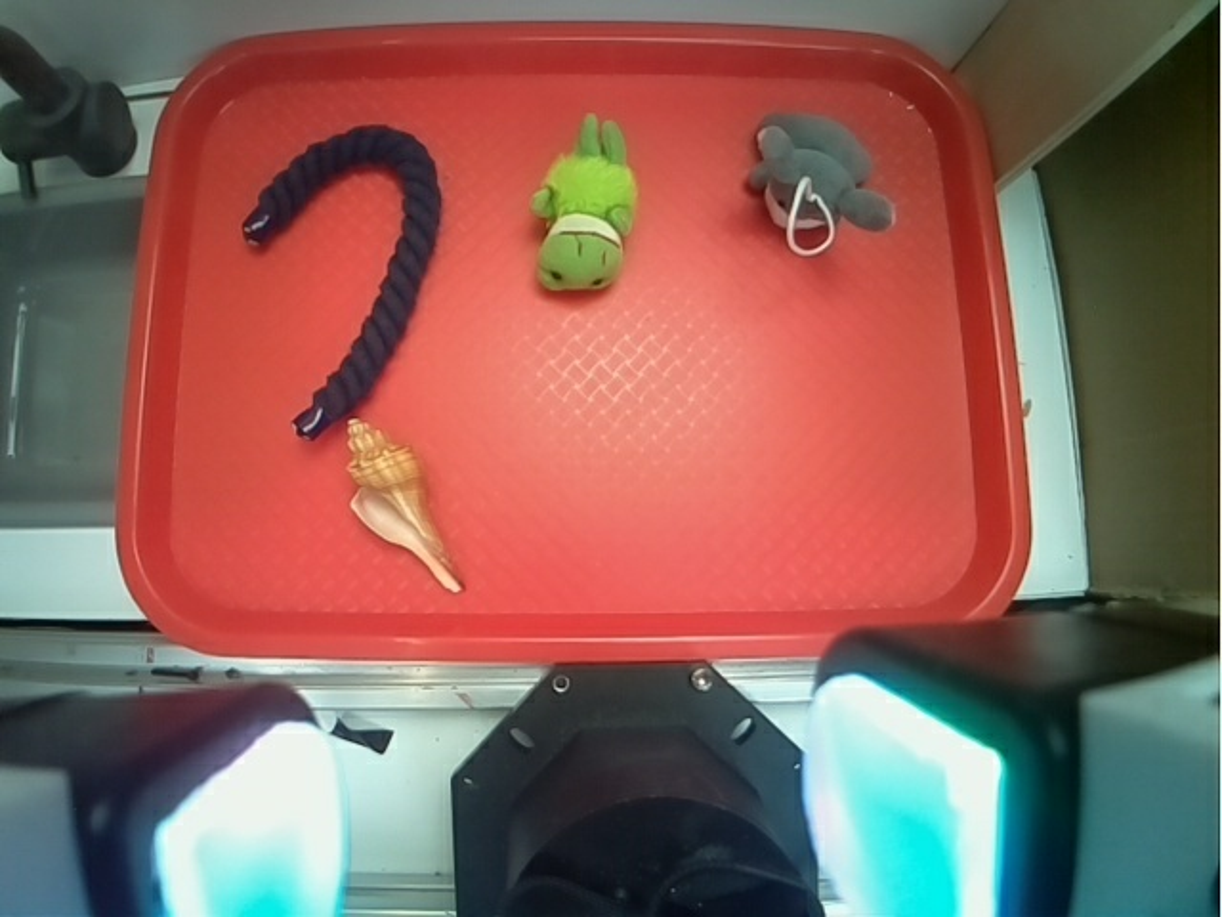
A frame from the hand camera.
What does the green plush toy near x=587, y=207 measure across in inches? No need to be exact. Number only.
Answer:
2
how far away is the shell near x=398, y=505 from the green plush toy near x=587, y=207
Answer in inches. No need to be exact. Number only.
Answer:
6
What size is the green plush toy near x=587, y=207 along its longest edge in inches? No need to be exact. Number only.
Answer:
3
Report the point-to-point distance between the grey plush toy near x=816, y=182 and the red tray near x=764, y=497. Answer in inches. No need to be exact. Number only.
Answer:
5
